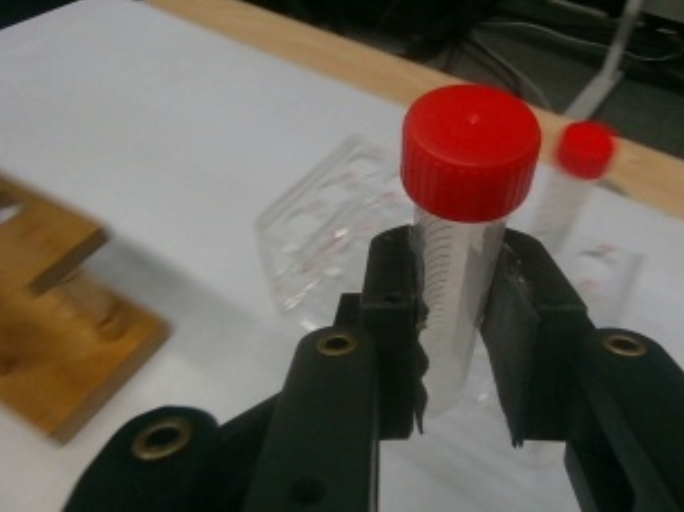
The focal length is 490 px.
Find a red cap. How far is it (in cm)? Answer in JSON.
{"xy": [472, 137], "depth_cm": 5.7}
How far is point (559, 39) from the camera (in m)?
1.79
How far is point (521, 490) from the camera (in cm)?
21.4
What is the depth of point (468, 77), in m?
1.61
